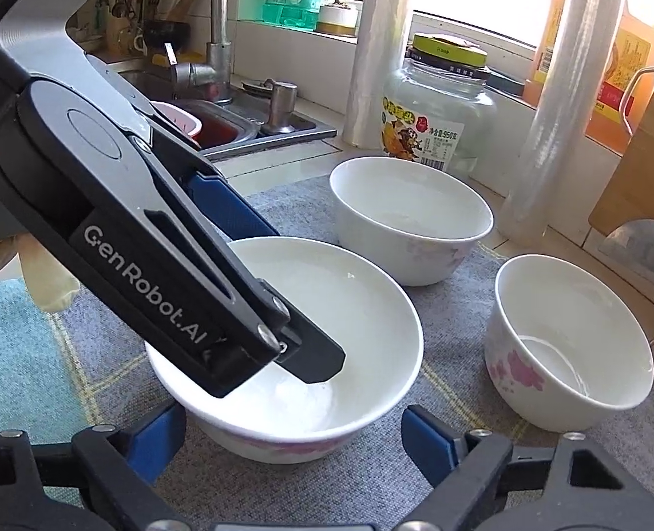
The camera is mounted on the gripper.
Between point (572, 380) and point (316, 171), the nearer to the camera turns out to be point (572, 380).
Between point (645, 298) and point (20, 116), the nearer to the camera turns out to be point (20, 116).
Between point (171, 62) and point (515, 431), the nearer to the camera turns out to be point (515, 431).
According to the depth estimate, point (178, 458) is 6.3 in from the camera.
